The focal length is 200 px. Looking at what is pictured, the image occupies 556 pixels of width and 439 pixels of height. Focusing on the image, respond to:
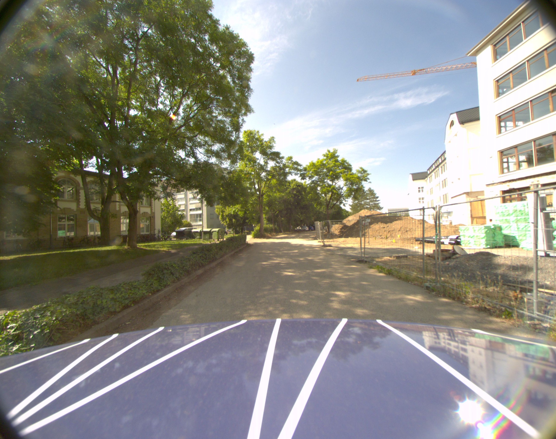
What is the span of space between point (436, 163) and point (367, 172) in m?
49.7

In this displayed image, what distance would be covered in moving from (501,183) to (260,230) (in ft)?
87.6

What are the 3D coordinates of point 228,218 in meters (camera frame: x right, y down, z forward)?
(-10.41, -0.65, 39.80)

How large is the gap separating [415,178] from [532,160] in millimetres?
60682

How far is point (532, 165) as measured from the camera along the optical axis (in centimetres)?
1785

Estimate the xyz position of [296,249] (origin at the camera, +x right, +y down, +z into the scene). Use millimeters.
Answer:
(1267, 2053, 14460)

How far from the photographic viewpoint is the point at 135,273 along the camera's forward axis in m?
6.91

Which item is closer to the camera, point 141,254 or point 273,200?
point 141,254

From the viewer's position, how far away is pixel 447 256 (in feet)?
25.0

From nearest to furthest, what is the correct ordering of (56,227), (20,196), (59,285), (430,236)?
(59,285)
(20,196)
(430,236)
(56,227)

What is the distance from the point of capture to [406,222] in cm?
2033

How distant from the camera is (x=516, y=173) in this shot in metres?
18.9

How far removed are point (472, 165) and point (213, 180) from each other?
133ft

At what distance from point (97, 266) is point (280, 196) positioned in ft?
72.9

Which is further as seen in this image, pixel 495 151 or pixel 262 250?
pixel 495 151

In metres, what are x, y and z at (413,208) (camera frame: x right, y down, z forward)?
(50.48, -5.05, 73.18)

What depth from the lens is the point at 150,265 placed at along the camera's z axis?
8134 mm

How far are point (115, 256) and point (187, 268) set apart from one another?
25.6 ft

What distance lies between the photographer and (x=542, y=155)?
844 inches

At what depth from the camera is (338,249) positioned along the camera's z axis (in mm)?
14008

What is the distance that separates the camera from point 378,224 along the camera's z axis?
2197 centimetres

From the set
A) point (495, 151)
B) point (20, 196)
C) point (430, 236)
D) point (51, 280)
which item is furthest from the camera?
point (495, 151)
